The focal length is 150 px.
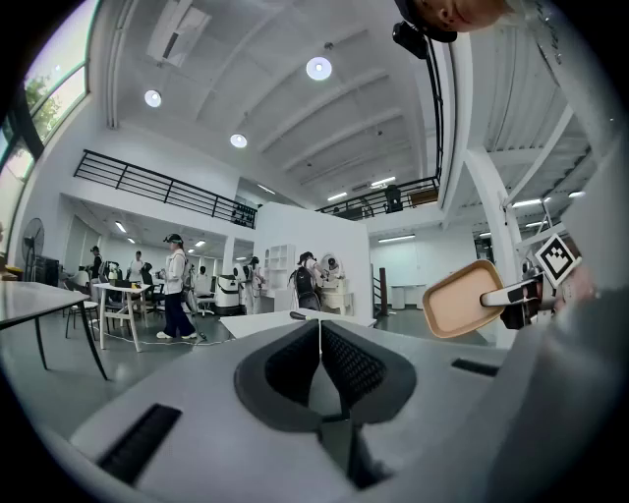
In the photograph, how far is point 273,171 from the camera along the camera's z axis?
5.87 metres

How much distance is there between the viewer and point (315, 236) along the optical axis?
3.29 metres

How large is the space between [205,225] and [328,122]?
511.9 centimetres

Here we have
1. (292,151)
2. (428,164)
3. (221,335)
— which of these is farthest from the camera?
(292,151)

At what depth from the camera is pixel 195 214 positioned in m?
3.36

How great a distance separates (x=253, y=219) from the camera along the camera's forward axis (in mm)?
5268

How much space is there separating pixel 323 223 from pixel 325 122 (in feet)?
12.73

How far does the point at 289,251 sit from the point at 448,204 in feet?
12.33

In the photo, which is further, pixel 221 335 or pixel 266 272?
pixel 266 272

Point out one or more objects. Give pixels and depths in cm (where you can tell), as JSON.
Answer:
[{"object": "table", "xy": [260, 321], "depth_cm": 81.3}, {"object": "container", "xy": [460, 301]}]

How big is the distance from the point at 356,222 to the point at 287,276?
75.62 inches

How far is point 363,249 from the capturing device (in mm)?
2622

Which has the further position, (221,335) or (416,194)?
(416,194)

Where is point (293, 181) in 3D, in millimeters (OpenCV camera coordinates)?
(-1135, -3288, 6727)

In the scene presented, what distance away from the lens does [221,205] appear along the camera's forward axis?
4.13 m

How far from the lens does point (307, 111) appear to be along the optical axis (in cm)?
366.5

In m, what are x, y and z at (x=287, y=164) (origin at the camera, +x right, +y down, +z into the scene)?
(-1.285, -3.708, 5.894)

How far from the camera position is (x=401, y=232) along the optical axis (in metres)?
4.49
